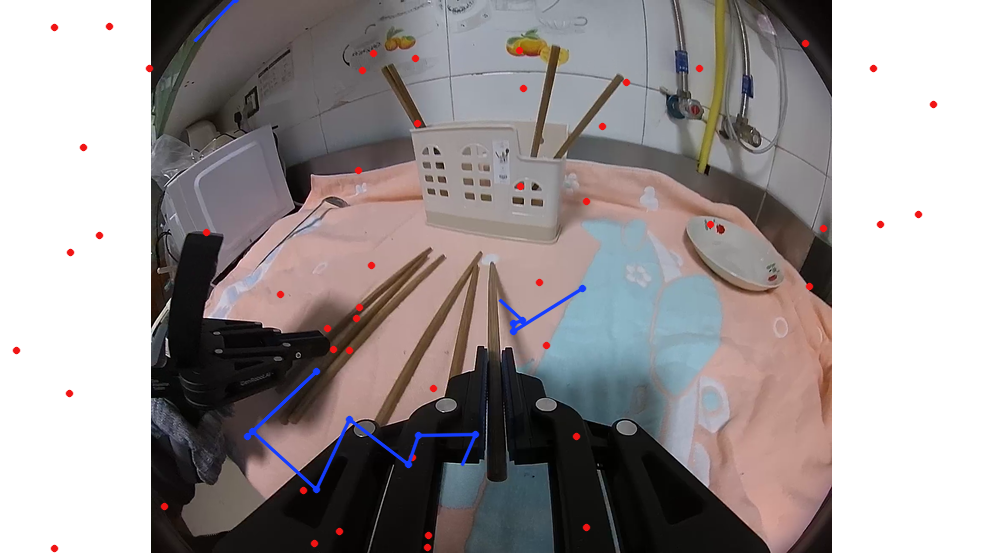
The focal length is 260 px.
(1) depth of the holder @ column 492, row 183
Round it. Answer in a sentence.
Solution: It's roughly 29 cm from the lens.
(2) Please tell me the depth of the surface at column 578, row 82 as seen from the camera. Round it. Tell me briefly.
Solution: Roughly 30 cm.
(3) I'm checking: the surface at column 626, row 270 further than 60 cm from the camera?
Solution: no
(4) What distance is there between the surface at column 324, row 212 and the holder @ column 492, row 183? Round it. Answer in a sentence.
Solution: The distance is about 36 cm.
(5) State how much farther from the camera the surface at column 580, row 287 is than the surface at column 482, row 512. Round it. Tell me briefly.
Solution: Something like 14 cm.
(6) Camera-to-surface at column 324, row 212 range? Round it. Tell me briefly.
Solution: Maybe 42 cm.
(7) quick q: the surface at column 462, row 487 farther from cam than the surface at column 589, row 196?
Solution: no
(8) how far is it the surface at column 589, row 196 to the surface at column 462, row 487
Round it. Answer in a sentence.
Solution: They're about 43 cm apart.
